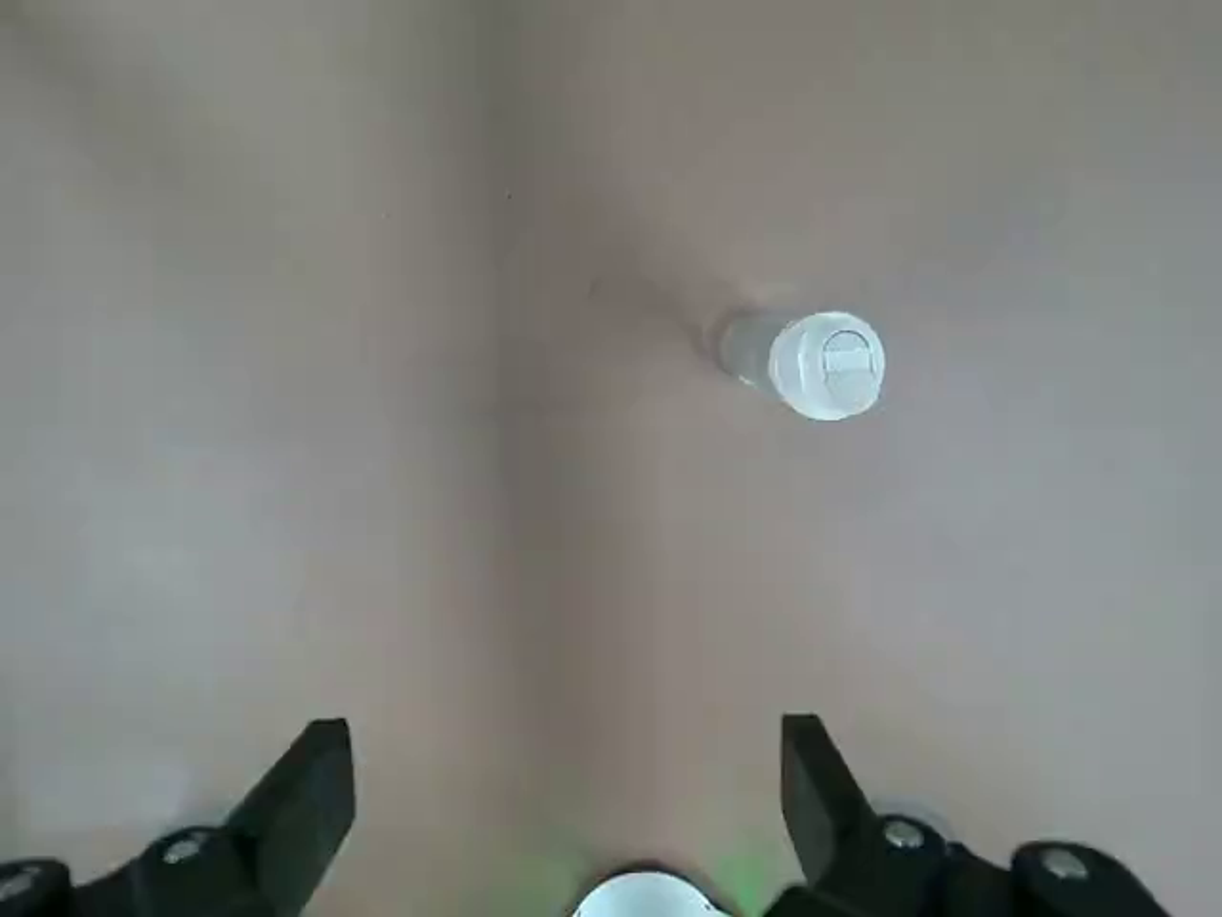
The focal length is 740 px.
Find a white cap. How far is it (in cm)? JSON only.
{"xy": [825, 362], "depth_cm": 38.3}
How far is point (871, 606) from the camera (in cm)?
66.3
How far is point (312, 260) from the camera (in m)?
0.614
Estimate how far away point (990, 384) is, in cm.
62.6
